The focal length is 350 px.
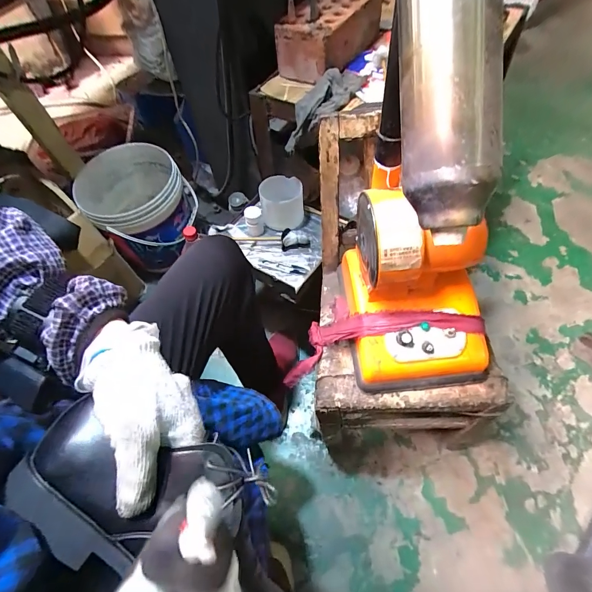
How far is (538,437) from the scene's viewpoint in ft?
2.433

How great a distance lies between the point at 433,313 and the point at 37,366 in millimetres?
454

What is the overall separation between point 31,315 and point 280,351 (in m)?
0.627

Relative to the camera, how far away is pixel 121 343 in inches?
10.33

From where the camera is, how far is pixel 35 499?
0.239 metres

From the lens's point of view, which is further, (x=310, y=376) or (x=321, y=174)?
(x=310, y=376)

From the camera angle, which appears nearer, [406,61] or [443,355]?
[406,61]

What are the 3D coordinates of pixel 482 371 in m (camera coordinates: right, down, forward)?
(0.269, 0.109, 0.503)

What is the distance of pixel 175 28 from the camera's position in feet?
2.089

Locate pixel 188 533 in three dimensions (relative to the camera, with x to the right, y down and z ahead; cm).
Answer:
(-6.0, 13.2, 19.3)

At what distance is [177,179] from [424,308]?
0.692m

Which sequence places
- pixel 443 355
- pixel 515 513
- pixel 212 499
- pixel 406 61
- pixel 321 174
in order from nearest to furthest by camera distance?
pixel 212 499, pixel 406 61, pixel 443 355, pixel 321 174, pixel 515 513

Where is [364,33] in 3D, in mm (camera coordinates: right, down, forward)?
(126, -480, 637)

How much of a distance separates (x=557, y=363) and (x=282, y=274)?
2.253 feet

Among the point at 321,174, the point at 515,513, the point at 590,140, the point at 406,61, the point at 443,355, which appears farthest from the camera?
the point at 590,140

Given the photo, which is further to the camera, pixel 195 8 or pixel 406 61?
pixel 195 8

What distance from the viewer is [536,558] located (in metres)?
0.643

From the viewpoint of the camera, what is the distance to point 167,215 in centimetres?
88.5

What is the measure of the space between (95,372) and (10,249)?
118 mm

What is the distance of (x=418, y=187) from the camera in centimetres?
22.9

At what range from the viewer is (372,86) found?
597 mm

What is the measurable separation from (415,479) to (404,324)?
418 millimetres

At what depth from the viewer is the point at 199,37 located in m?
0.579
